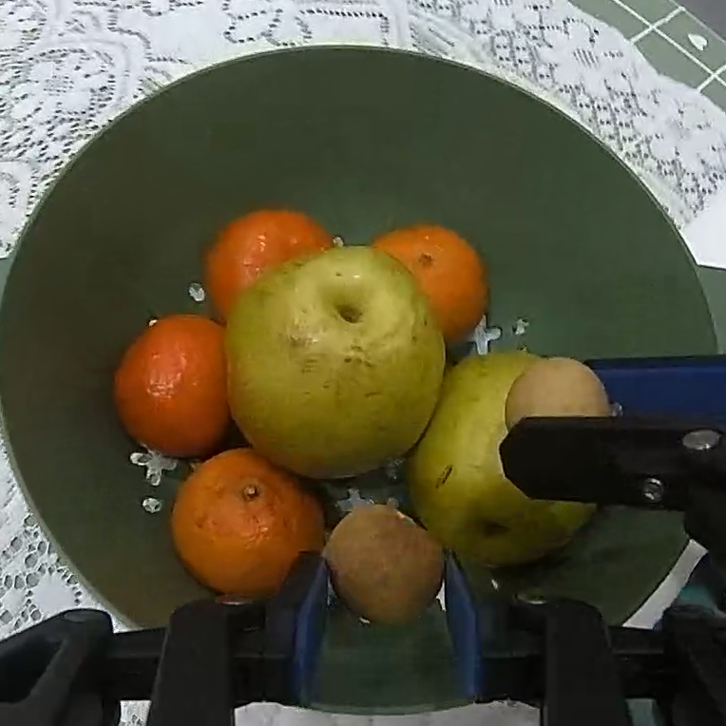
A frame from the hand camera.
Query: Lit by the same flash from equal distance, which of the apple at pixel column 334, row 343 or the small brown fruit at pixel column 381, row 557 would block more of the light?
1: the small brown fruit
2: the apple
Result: 2
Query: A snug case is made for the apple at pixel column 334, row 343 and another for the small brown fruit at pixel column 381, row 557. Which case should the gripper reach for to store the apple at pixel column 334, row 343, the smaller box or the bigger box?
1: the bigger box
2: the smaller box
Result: 1
